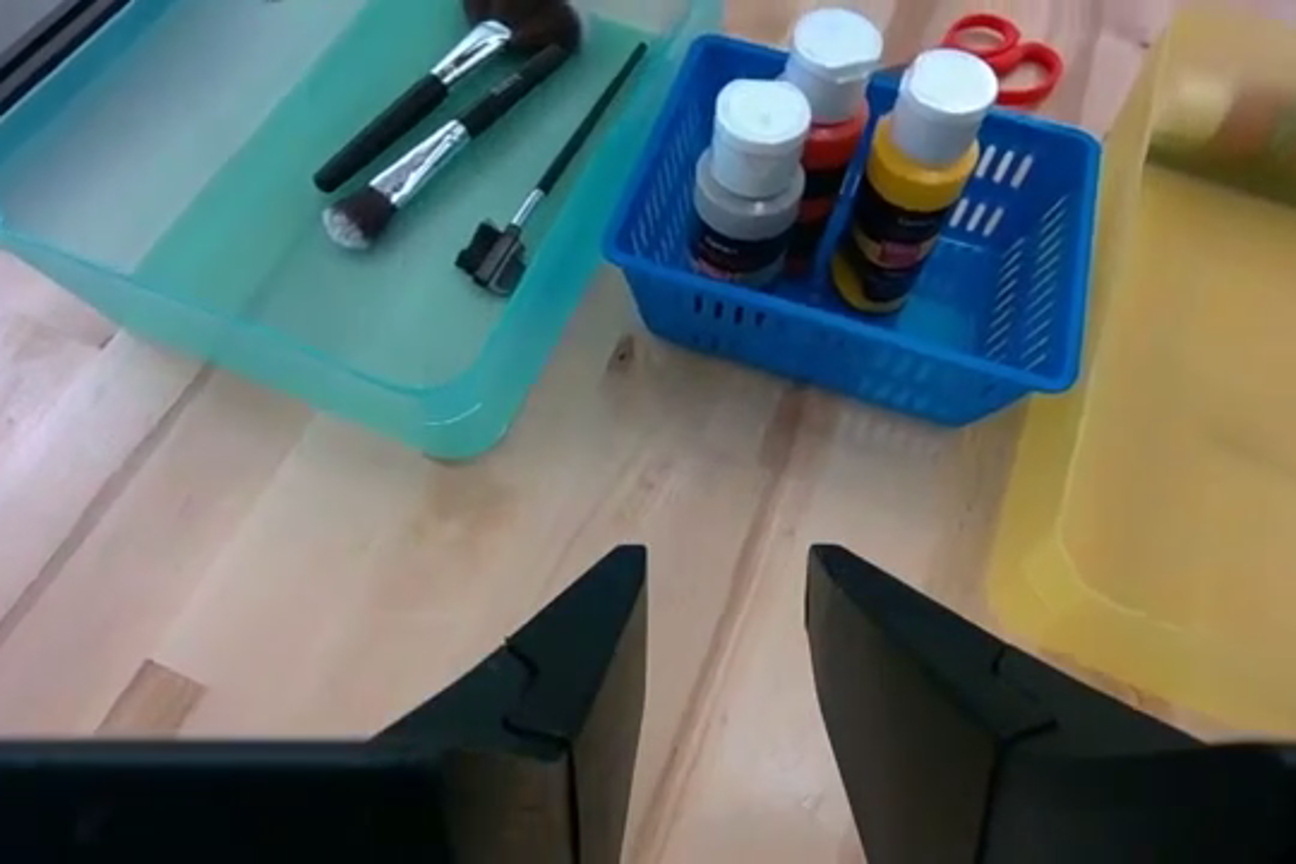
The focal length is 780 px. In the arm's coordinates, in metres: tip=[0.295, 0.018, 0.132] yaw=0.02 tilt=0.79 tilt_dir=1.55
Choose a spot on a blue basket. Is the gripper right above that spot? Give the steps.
Blue basket: at (927, 368)
Where the gripper would land: (675, 703)
Offset right in the image ~ 0.079 m
Offset up in the image ~ 0.096 m
Image right, in the arm's axes = (cos(yaw), sin(yaw)) = (cos(0.02), sin(0.02)) = (1.000, 0.020)
Image up, in the arm's axes = (-sin(yaw), cos(yaw)) = (-0.020, 1.000)
Move = offset right * image right + offset up * image up = 0.079 * (1.000, 0.020) + 0.096 * (-0.020, 1.000) = (0.077, 0.098) m
Target = tip + move = (0.295, 0.018) + (0.077, 0.098) = (0.372, 0.116) m
Distance to move = sqrt(0.077**2 + 0.098**2) = 0.125 m
Lined up (within 0.02 m)? 0.125 >= 0.02, so no
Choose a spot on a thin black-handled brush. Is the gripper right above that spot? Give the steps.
Thin black-handled brush: at (356, 219)
Where the gripper would land: (675, 703)
Offset right in the image ~ -0.124 m
Offset up in the image ~ 0.180 m
Image right, in the arm's axes = (cos(yaw), sin(yaw)) = (cos(0.02), sin(0.02)) = (1.000, 0.020)
Image up, in the arm's axes = (-sin(yaw), cos(yaw)) = (-0.020, 1.000)
Move = offset right * image right + offset up * image up = -0.124 * (1.000, 0.020) + 0.180 * (-0.020, 1.000) = (-0.128, 0.178) m
Target = tip + move = (0.295, 0.018) + (-0.128, 0.178) = (0.167, 0.196) m
Distance to move = sqrt((-0.128)**2 + 0.178**2) = 0.219 m
Lined up (within 0.02 m)? 0.219 >= 0.02, so no
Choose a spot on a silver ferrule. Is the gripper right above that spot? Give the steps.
Silver ferrule: at (399, 181)
Where the gripper would land: (675, 703)
Offset right in the image ~ -0.111 m
Offset up in the image ~ 0.201 m
Image right, in the arm's axes = (cos(yaw), sin(yaw)) = (cos(0.02), sin(0.02)) = (1.000, 0.020)
Image up, in the arm's axes = (-sin(yaw), cos(yaw)) = (-0.020, 1.000)
Move = offset right * image right + offset up * image up = -0.111 * (1.000, 0.020) + 0.201 * (-0.020, 1.000) = (-0.115, 0.199) m
Target = tip + move = (0.295, 0.018) + (-0.115, 0.199) = (0.180, 0.217) m
Distance to move = sqrt((-0.115)**2 + 0.199**2) = 0.230 m
Lined up (within 0.02 m)? 0.230 >= 0.02, so no
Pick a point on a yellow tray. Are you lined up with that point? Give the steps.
Yellow tray: at (1206, 565)
Where the gripper would land: (675, 703)
Offset right in the image ~ 0.187 m
Offset up in the image ~ 0.045 m
Image right, in the arm's axes = (cos(yaw), sin(yaw)) = (cos(0.02), sin(0.02)) = (1.000, 0.020)
Image up, in the arm's axes = (-sin(yaw), cos(yaw)) = (-0.020, 1.000)
Move = offset right * image right + offset up * image up = 0.187 * (1.000, 0.020) + 0.045 * (-0.020, 1.000) = (0.186, 0.049) m
Target = tip + move = (0.295, 0.018) + (0.186, 0.049) = (0.481, 0.067) m
Distance to move = sqrt(0.186**2 + 0.049**2) = 0.192 m
Lined up (within 0.02 m)? 0.192 >= 0.02, so no
